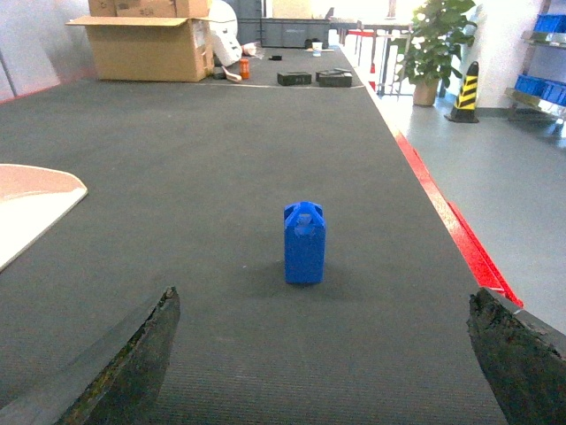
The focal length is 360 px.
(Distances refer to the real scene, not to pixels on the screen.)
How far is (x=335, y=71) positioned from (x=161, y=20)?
74.9cm

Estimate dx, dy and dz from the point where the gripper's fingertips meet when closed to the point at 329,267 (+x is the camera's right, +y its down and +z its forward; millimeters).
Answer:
(41, 39, 350)

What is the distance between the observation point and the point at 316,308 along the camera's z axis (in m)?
0.390

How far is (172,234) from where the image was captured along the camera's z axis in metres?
0.517

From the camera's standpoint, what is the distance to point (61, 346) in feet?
1.137

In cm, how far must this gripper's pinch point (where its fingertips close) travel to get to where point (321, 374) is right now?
25.5

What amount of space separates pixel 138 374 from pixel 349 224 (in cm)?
48.6

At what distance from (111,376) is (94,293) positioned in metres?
0.395

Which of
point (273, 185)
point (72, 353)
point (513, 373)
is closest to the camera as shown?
point (513, 373)

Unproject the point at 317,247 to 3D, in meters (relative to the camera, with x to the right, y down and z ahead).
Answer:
(0.031, 0.032, 0.396)

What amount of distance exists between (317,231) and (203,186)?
341 mm

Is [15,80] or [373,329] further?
[15,80]

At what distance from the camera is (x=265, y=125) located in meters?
1.005

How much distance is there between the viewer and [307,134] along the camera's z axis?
940 mm

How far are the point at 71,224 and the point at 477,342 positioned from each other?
1.908ft

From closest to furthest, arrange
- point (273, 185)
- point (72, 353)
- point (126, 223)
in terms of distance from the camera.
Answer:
point (72, 353)
point (126, 223)
point (273, 185)

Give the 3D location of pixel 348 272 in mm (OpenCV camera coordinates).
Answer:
(73, 66, 444)

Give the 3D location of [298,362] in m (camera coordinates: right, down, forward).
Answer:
(0.008, 0.136, 0.334)

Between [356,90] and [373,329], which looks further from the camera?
[356,90]

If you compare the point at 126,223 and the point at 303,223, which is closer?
the point at 303,223

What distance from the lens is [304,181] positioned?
2.244ft

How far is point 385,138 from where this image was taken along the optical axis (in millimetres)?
920

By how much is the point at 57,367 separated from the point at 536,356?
385 millimetres

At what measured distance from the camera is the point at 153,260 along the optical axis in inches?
18.16

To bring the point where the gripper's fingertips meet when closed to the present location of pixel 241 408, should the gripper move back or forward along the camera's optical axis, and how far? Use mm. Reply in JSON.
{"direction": "forward", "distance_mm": 201}

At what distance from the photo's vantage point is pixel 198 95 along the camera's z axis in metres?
1.319

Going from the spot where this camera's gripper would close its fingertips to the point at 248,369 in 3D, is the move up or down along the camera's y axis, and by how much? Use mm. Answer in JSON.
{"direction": "down", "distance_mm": 117}
